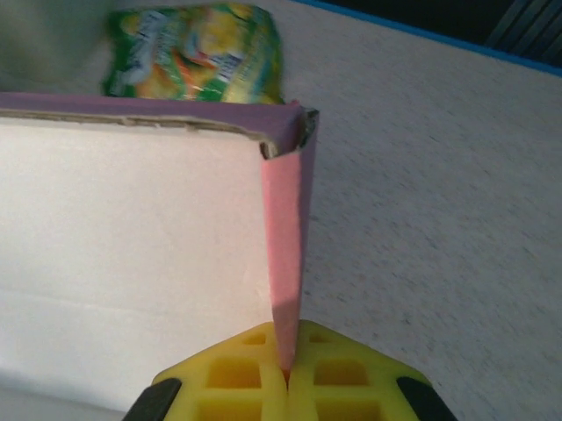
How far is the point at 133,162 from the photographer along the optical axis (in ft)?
0.276

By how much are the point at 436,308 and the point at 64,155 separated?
0.254 meters

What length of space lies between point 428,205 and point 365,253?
7.9 cm

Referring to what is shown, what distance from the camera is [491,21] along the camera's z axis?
41.2 centimetres

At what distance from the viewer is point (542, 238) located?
0.298 m

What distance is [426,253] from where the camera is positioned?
0.901 feet

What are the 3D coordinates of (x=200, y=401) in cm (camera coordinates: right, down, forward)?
(-1.4, 3.2, 5.9)

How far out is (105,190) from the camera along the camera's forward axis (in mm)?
90

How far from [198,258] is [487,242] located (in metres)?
0.273

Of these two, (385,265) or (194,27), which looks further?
(194,27)

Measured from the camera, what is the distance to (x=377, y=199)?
0.959 ft

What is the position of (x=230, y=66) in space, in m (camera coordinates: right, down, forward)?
(-0.043, -0.124, 0.286)

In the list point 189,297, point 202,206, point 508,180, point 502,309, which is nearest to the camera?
point 202,206

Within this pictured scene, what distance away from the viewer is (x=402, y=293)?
0.840 feet

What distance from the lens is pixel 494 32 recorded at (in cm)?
42.2

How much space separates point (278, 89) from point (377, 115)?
10.3 cm

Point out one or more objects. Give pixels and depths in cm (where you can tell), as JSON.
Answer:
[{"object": "thin pink side wall", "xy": [286, 228]}, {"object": "white inner panel", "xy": [131, 237], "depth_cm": 9.8}]

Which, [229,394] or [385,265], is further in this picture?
[385,265]
